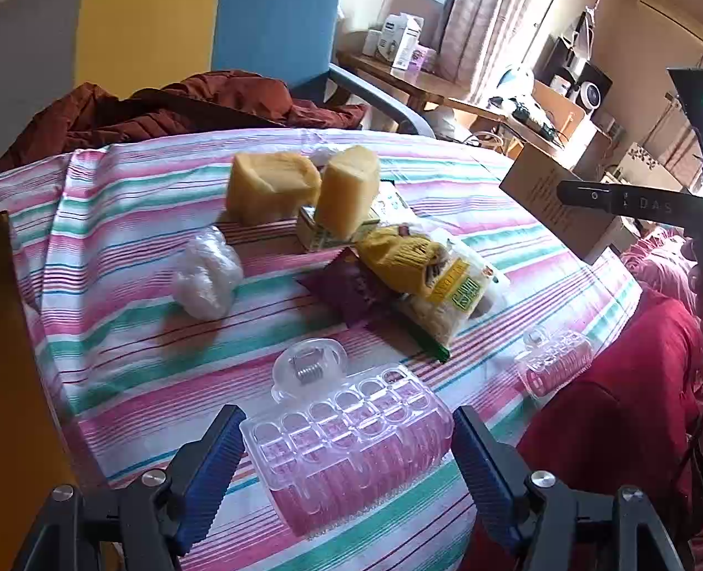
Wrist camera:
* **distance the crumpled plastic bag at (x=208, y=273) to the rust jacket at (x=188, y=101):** 15.9 inches
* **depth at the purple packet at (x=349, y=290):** 9.2 inches
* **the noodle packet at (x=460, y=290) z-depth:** 9.2 inches
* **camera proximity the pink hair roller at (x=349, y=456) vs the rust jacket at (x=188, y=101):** the pink hair roller
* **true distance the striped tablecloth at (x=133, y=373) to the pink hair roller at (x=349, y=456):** 5.7 inches
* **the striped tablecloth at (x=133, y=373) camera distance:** 6.4 inches
